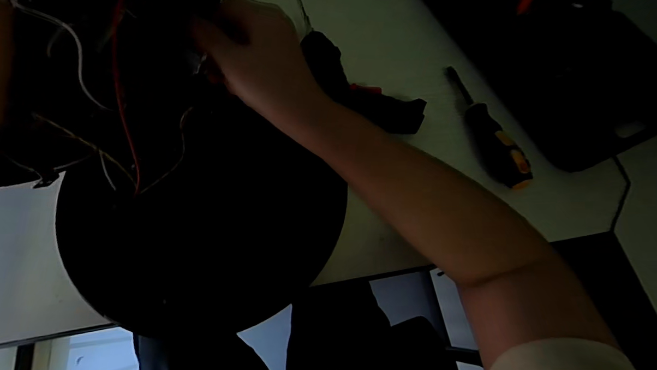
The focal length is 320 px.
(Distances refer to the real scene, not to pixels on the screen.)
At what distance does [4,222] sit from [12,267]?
0.052m

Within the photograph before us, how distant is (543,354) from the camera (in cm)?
19.5

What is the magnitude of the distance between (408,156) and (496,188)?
14.4cm

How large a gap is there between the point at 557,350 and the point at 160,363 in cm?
51.3

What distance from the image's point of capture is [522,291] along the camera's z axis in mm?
235

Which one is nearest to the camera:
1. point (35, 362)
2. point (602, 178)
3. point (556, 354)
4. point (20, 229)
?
point (556, 354)

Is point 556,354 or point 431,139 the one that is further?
point 431,139

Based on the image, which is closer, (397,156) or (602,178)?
(397,156)

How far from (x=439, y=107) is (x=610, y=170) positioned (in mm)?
211

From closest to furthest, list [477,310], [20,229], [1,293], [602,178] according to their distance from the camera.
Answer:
1. [477,310]
2. [1,293]
3. [20,229]
4. [602,178]

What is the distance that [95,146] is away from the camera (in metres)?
0.285

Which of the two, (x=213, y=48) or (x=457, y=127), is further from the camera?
(x=457, y=127)

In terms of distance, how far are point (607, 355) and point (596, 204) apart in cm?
26.1

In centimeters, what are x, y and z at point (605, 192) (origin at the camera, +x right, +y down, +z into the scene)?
(32.4, 0.9, 37.1)

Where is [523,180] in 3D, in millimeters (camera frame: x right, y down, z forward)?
(201, -4, 327)

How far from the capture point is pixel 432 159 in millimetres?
264

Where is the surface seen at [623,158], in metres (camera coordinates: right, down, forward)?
(0.331, -0.030, 0.356)

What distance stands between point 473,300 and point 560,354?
6.9cm

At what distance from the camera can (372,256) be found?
323 mm

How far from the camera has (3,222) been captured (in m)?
0.325

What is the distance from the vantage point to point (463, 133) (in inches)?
14.56

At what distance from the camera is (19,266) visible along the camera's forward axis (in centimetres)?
31.0

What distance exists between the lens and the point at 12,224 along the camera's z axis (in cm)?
32.8
